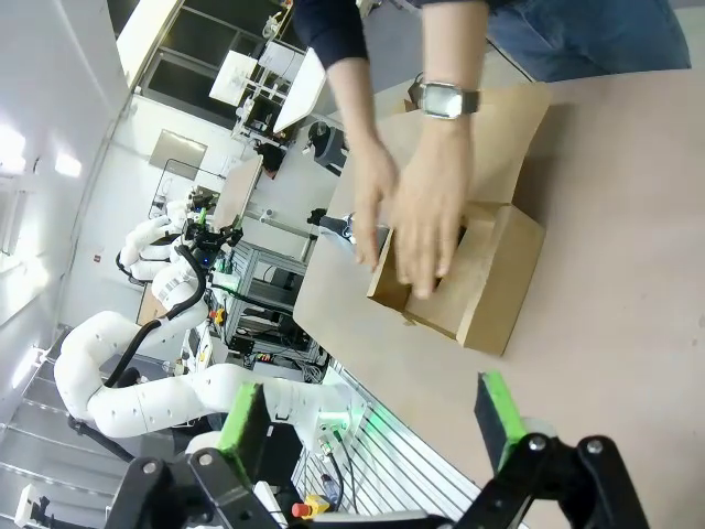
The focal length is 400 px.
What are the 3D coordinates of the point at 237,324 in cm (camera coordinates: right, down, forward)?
(-66.0, 29.1, 219.7)

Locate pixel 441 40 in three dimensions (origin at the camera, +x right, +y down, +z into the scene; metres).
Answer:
(0.102, -0.271, 0.402)

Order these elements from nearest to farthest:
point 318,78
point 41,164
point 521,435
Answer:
1. point 521,435
2. point 318,78
3. point 41,164

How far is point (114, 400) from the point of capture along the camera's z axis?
69.2 cm

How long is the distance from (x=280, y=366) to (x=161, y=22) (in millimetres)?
5068

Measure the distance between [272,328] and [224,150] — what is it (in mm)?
3858

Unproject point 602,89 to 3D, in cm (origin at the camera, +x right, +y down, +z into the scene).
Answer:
(34.8, -25.7, 44.1)

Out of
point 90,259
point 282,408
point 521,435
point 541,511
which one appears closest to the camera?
point 521,435

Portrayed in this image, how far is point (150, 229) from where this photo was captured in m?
2.108

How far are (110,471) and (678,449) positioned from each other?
460.7 cm

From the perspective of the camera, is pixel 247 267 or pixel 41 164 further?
pixel 41 164

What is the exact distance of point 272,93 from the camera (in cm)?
456.1

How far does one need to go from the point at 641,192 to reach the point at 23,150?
3.429m

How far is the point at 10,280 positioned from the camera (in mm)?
2473

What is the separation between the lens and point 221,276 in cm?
231.8

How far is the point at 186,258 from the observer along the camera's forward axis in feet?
3.219

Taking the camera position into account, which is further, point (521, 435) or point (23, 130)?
point (23, 130)

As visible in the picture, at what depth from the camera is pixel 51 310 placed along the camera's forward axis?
419.3cm

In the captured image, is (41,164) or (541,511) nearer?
(541,511)

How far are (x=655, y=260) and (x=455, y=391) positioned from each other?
326mm

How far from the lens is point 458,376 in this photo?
548 millimetres

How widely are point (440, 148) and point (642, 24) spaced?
0.442m

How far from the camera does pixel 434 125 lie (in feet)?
1.411
